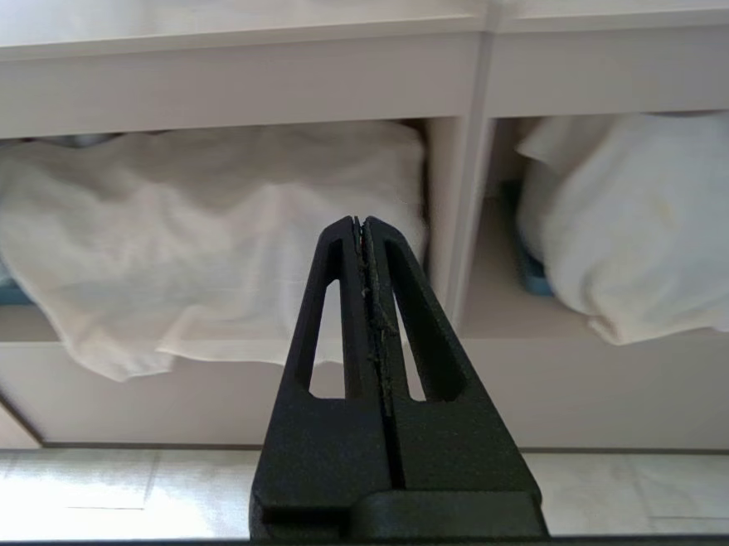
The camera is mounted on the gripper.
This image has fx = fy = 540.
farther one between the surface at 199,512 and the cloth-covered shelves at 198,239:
The surface at 199,512
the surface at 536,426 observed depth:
1059 millimetres
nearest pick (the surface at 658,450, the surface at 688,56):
The surface at 688,56
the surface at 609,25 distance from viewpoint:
498 millimetres
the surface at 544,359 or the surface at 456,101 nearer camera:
The surface at 456,101
